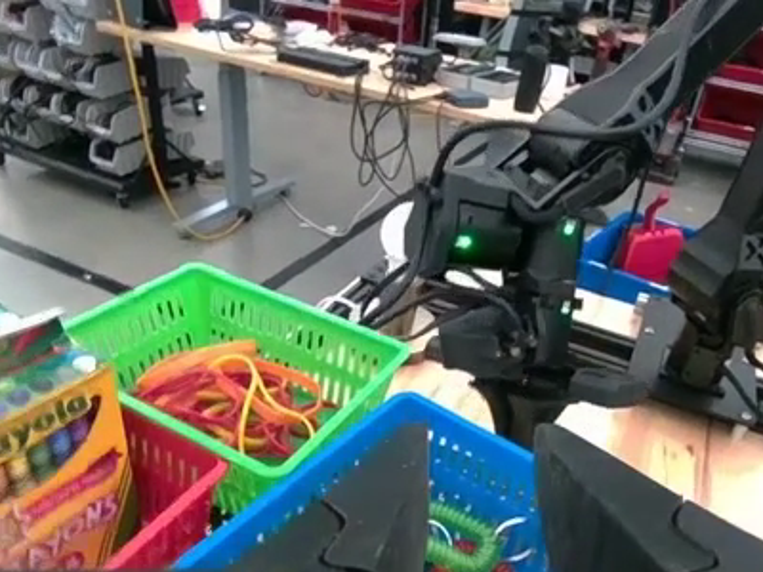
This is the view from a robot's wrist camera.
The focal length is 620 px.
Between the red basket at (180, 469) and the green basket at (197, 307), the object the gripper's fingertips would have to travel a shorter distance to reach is the red basket.
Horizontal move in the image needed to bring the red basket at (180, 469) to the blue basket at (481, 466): right.
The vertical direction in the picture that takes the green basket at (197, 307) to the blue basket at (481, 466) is down.
